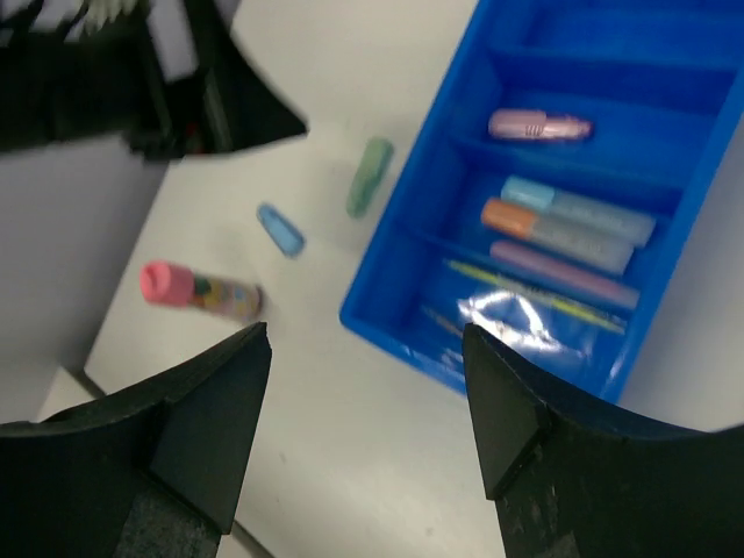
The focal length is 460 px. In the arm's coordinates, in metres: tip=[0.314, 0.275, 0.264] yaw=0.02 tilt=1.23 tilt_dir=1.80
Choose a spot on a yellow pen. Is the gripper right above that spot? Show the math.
Yellow pen: at (570, 307)
Where the gripper would land: (536, 382)
Error right in the image ~ 0.032 m
Error up in the image ~ 0.052 m
Image right, in the arm's axes = (cos(yaw), sin(yaw)) = (cos(0.02), sin(0.02)) = (1.000, 0.020)
Image up, in the arm's axes = (-sin(yaw), cos(yaw)) = (-0.020, 1.000)
Move = error right * image right + error up * image up = 0.032 * (1.000, 0.020) + 0.052 * (-0.020, 1.000) = (0.031, 0.053) m
Goal = tip + move = (0.314, 0.275) + (0.031, 0.053) = (0.345, 0.328) m
Distance to move = sqrt(0.031**2 + 0.053**2) = 0.061 m
Lined up (within 0.02 m)? 0.061 >= 0.02, so no
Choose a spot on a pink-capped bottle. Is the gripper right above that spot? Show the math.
Pink-capped bottle: at (169, 284)
Where the gripper would land: (536, 382)
Error right in the image ~ -0.287 m
Error up in the image ~ 0.087 m
Image right, in the arm's axes = (cos(yaw), sin(yaw)) = (cos(0.02), sin(0.02)) = (1.000, 0.020)
Image up, in the arm's axes = (-sin(yaw), cos(yaw)) = (-0.020, 1.000)
Move = error right * image right + error up * image up = -0.287 * (1.000, 0.020) + 0.087 * (-0.020, 1.000) = (-0.289, 0.081) m
Goal = tip + move = (0.314, 0.275) + (-0.289, 0.081) = (0.025, 0.356) m
Distance to move = sqrt((-0.289)**2 + 0.081**2) = 0.300 m
Lined up (within 0.02 m)? 0.300 >= 0.02, so no
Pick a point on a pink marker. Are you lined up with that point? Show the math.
Pink marker: at (509, 122)
Where the gripper would land: (536, 382)
Error right in the image ~ 0.003 m
Error up in the image ~ 0.216 m
Image right, in the arm's axes = (cos(yaw), sin(yaw)) = (cos(0.02), sin(0.02)) = (1.000, 0.020)
Image up, in the arm's axes = (-sin(yaw), cos(yaw)) = (-0.020, 1.000)
Move = error right * image right + error up * image up = 0.003 * (1.000, 0.020) + 0.216 * (-0.020, 1.000) = (-0.001, 0.216) m
Goal = tip + move = (0.314, 0.275) + (-0.001, 0.216) = (0.313, 0.491) m
Distance to move = sqrt((-0.001)**2 + 0.216**2) = 0.216 m
Lined up (within 0.02 m)? 0.216 >= 0.02, so no
